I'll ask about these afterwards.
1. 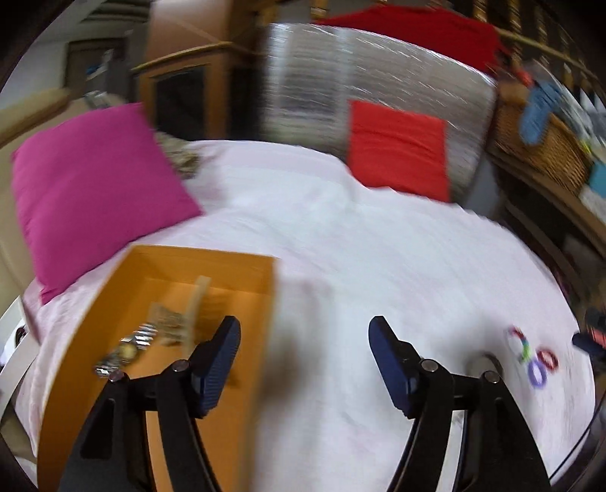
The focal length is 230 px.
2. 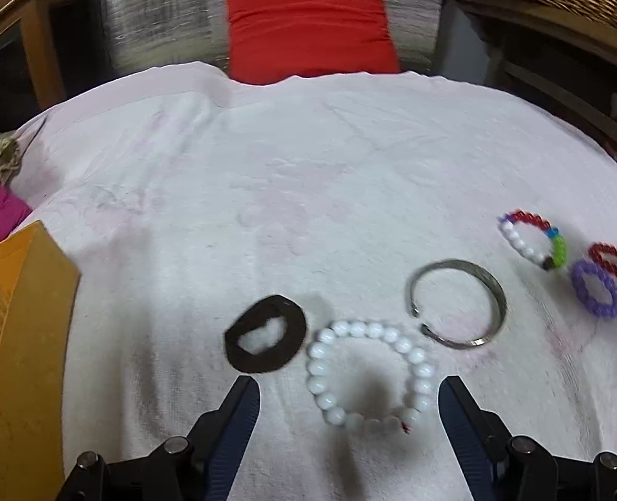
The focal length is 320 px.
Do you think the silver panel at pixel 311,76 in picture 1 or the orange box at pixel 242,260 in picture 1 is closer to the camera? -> orange box
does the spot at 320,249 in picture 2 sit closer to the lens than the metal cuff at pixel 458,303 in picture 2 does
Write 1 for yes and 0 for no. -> 0
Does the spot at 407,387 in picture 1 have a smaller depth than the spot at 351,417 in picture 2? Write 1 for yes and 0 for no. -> 1
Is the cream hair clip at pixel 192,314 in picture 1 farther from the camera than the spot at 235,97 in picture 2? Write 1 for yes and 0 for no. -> 0
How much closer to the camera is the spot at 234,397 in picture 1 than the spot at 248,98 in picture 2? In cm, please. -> 31.2
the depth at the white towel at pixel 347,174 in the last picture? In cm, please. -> 27.7
